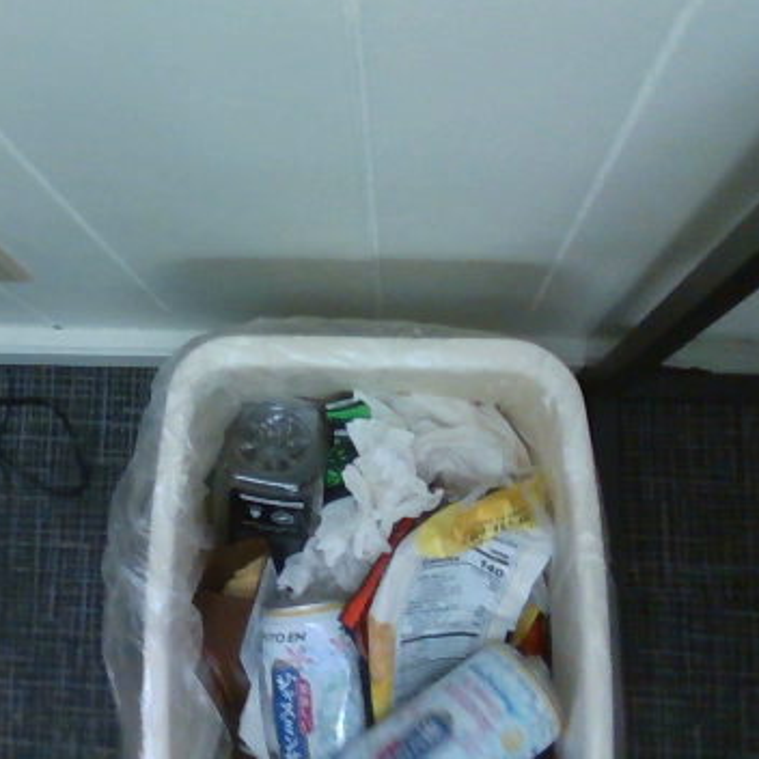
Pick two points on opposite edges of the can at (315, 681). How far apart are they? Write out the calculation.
Real span: about 6.2 cm
Endpoints: (263, 685), (360, 678)
Span in the image = sqrt((360 - 263)^2 + (685 - 678)^2) = 97 px
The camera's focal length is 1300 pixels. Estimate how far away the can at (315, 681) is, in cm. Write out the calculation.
Depth = focal length * real span / span in the image = 1300 * 6.2 / 97 = 83.1 cm
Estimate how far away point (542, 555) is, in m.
0.812
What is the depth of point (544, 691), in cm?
78.1
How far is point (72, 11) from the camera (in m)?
0.544
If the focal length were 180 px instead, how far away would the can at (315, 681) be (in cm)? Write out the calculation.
Depth = focal length * real span / span in the image = 180 * 6.2 / 97 = 11.5 cm
